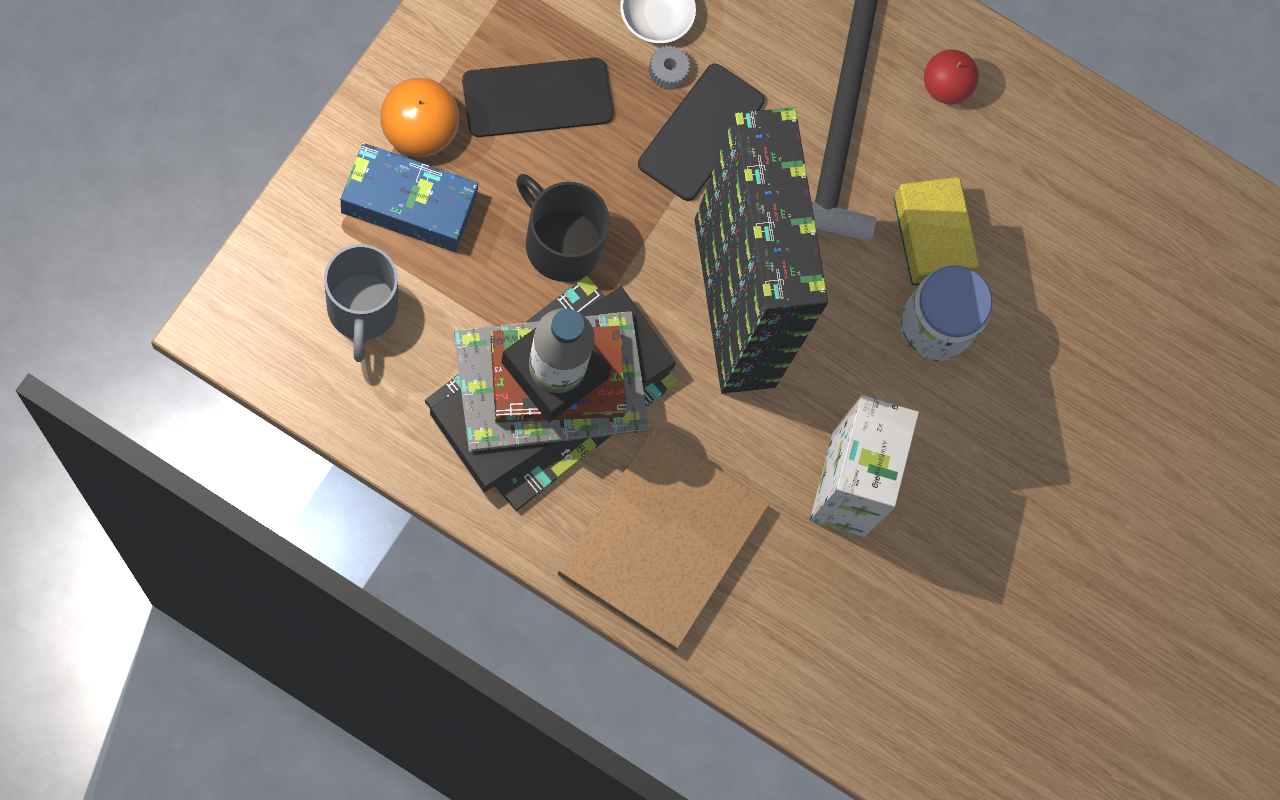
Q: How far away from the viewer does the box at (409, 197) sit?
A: 233 centimeters
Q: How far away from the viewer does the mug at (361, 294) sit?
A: 234 centimeters
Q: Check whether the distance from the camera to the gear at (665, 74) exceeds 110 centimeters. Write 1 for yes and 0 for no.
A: 1
